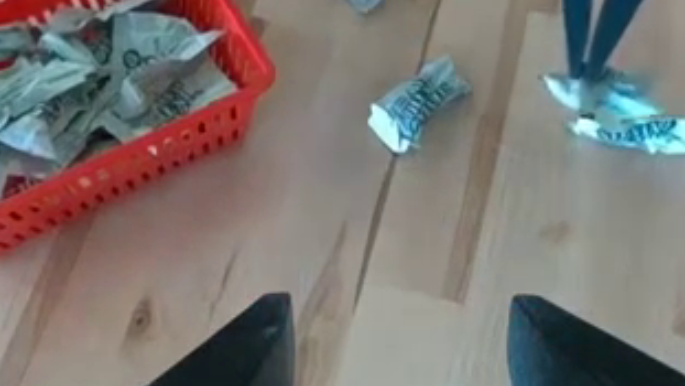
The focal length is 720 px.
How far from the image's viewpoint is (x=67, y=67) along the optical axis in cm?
28.6

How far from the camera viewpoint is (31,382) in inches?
11.10

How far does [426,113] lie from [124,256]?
5.76 inches

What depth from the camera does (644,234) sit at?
0.314 meters

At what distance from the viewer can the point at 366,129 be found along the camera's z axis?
0.329 m

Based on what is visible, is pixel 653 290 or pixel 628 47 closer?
pixel 653 290

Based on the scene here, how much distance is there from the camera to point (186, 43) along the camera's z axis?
266mm

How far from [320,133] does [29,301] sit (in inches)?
5.66

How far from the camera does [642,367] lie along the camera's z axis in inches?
3.12

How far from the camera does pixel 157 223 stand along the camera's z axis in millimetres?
309

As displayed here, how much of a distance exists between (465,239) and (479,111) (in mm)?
63

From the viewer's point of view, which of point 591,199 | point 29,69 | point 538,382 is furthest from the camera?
point 591,199

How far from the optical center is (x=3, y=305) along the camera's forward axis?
293mm

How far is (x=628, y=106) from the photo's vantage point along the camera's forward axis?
328 mm

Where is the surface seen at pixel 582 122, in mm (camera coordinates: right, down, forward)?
(111, -32, 330)

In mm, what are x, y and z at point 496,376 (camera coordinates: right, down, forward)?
(63, 74, 289)

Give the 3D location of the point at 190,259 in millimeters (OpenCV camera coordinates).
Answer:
(-65, 28, 303)

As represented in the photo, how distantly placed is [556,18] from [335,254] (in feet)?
0.539

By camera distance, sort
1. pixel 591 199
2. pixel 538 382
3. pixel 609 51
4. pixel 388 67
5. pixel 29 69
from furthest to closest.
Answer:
pixel 388 67 > pixel 591 199 > pixel 29 69 > pixel 609 51 > pixel 538 382

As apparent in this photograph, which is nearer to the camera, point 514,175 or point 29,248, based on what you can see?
point 29,248

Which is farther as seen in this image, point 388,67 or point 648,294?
point 388,67

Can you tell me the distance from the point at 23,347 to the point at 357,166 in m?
0.159

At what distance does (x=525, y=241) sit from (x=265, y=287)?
4.50 inches
